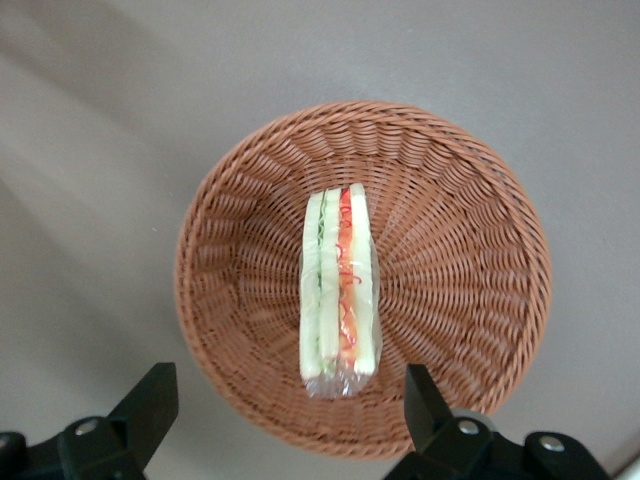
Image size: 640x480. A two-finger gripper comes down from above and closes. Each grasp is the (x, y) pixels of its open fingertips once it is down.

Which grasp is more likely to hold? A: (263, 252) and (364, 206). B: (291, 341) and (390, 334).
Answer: B

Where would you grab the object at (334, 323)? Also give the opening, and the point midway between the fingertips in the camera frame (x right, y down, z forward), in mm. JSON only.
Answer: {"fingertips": [[284, 333], [396, 324]], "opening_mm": 75, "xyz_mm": [11, 56, 260]}

